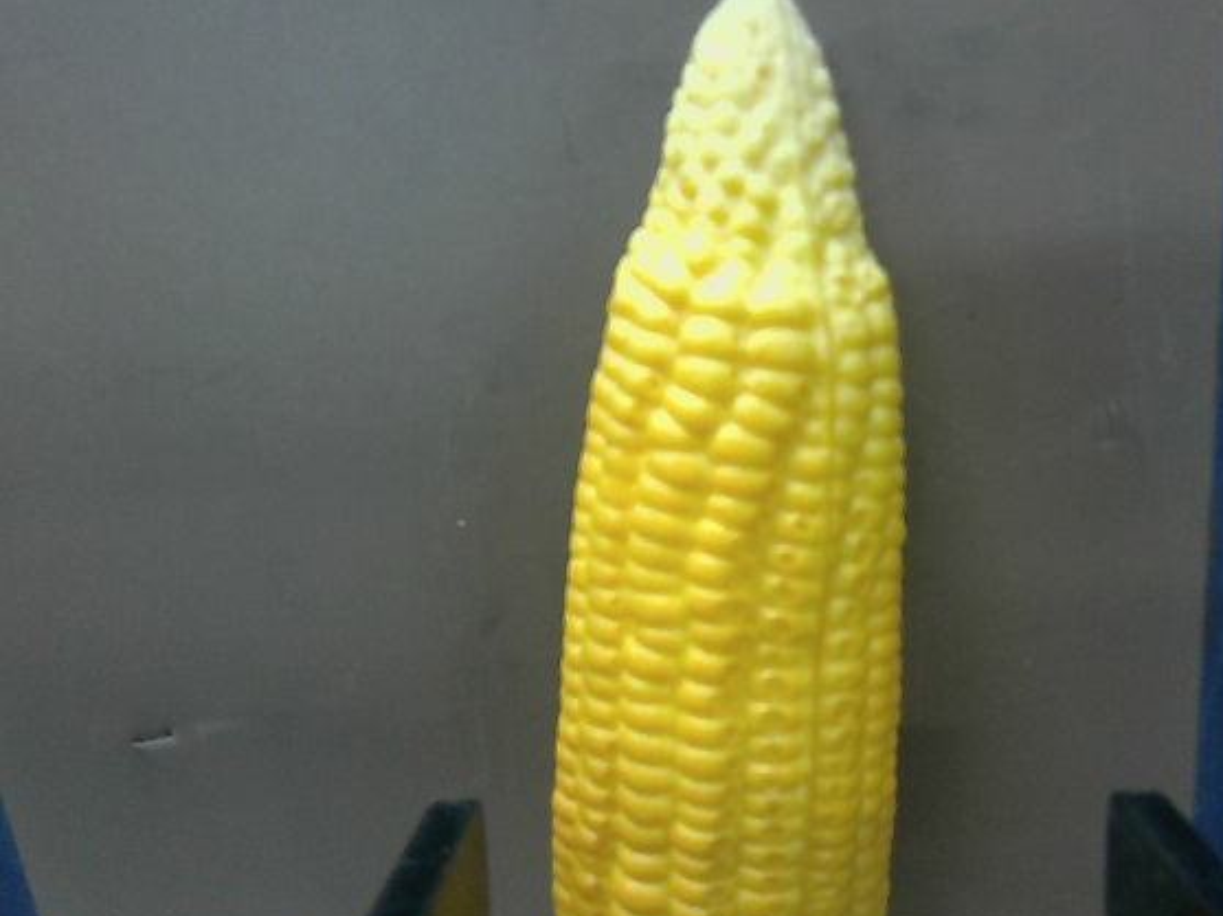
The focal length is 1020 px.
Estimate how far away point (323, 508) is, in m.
0.176
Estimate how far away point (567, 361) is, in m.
0.162
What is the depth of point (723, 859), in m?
0.129
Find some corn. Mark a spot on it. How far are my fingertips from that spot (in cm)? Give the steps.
Where the fingertips would meet: at (787, 821), depth ~ 16.0 cm
Corn: at (730, 728), depth ~ 12.5 cm
Ahead = object depth - fingertip depth = 12.5 - 16.0 = -3.5 cm
Right of the fingertips ~ -1.0 cm
Down from the fingertips ~ -2.4 cm
Total distance = sqrt(ahead**2 + right**2 + down**2) = sqrt((-3.5)**2 + (-1.0)**2 + (-2.4)**2) = 4.4 cm
